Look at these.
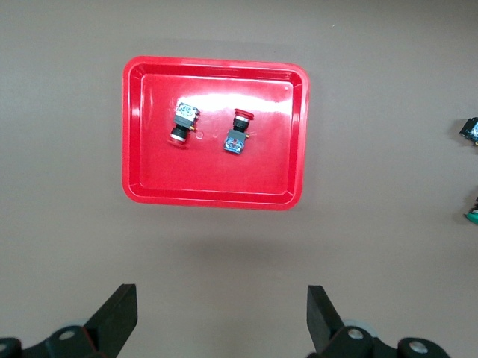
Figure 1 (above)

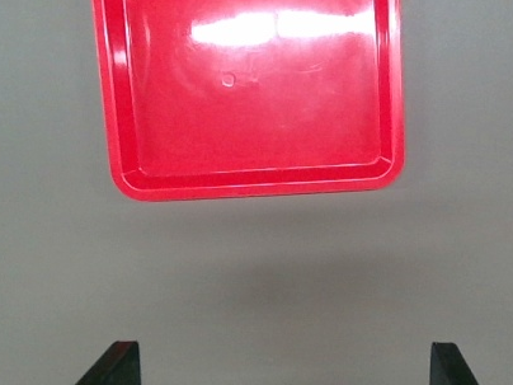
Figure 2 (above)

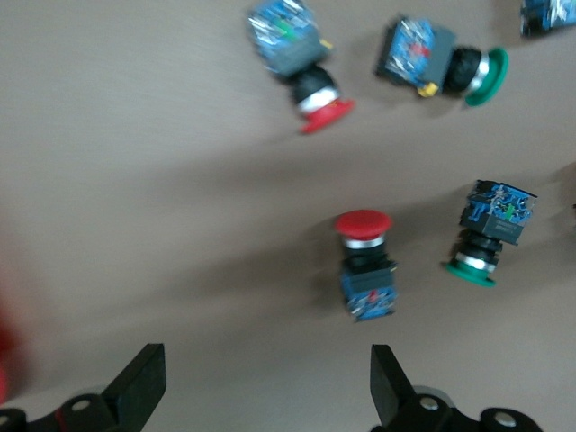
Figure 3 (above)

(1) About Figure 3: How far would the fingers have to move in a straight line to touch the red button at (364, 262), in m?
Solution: around 0.115 m
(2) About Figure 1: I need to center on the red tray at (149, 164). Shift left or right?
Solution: left
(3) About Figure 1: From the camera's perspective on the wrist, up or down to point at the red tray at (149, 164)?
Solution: up
